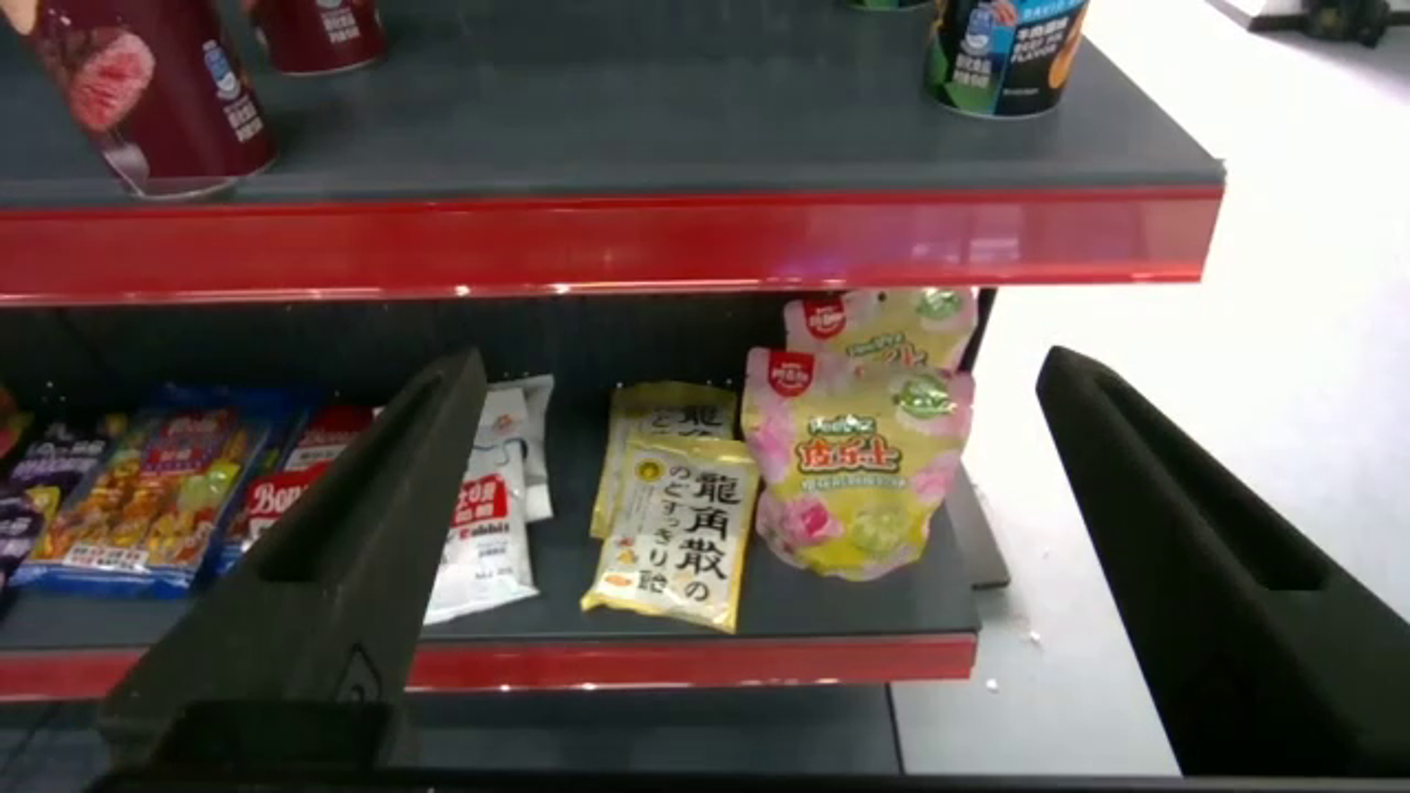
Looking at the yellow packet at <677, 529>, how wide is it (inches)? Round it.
5
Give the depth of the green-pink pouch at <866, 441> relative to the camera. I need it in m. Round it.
0.56
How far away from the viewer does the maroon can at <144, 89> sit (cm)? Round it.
28
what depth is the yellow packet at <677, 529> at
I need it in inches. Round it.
26
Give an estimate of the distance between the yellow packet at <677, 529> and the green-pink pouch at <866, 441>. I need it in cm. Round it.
19
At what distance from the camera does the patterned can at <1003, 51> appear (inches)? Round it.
12
